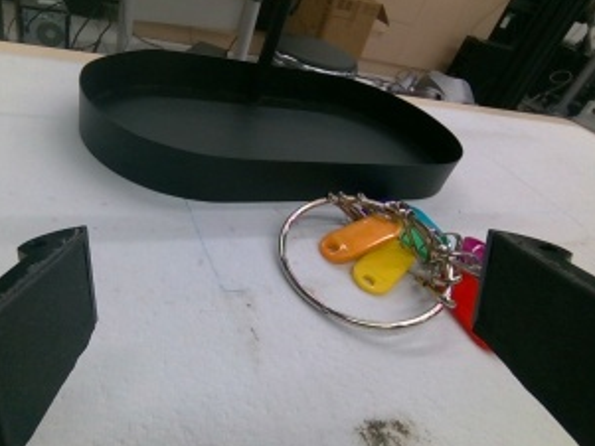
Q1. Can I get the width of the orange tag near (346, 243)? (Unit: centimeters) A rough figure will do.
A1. Maybe 2 centimeters.

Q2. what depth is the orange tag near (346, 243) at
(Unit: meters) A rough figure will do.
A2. The orange tag near (346, 243) sits about 0.24 meters away.

